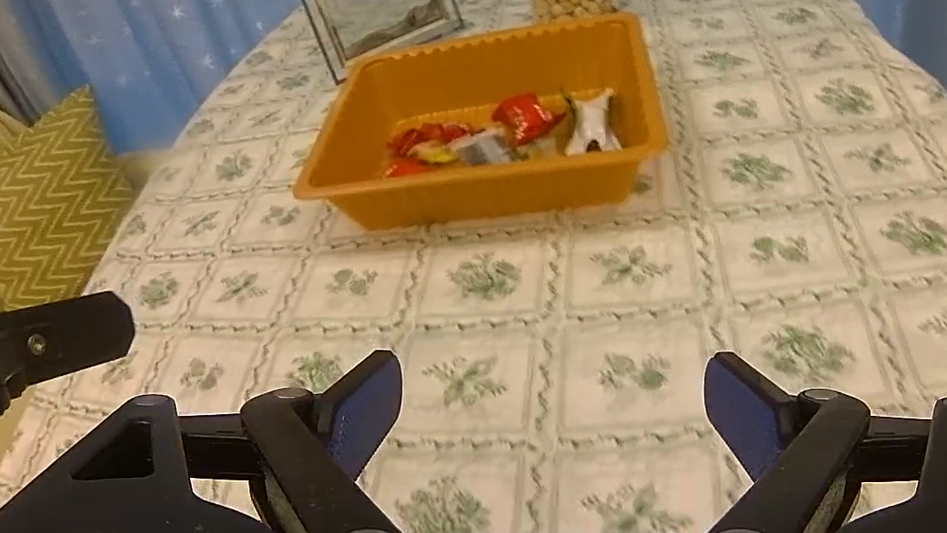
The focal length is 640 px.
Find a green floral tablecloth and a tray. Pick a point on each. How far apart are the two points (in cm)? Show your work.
Green floral tablecloth: at (810, 218), depth ≈ 42.2 cm
Tray: at (351, 142), depth ≈ 52.6 cm
Offset in the image plane ≈ 36.0 cm
Depth offset = 52.6 - 42.2 = 10.4 cm
Straight-line distance = √(offset in the image plane² + depth offset²) = √(36.0² + 10.4²) = 37.5 cm
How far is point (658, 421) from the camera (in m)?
0.328
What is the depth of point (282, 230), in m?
0.518
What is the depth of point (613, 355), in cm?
36.8
